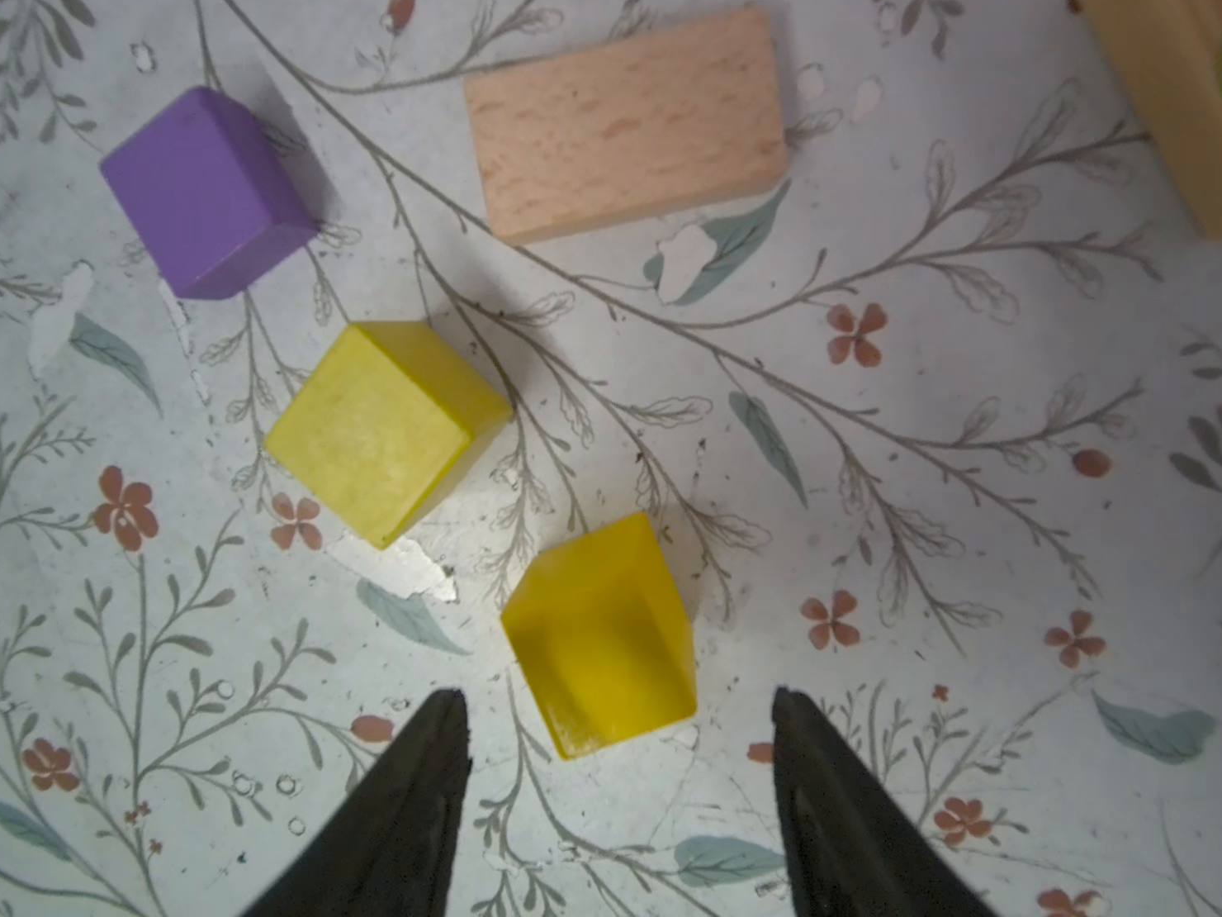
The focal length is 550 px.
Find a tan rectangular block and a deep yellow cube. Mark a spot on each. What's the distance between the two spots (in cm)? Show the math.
Tan rectangular block: pixel (638, 126), depth ≈ 10.7 cm
Deep yellow cube: pixel (390, 419), depth ≈ 10.2 cm
Offset across the image ≈ 7.0 cm
Depth offset = 10.7 - 10.2 = 0.5 cm
Distance = √(offset across the image² + depth offset²) = √(7.0² + 0.5²) = 7.0 cm
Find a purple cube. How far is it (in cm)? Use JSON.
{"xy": [198, 178], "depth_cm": 11.3}
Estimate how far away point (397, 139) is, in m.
0.124
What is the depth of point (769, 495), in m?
0.128
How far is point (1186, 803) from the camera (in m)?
0.130
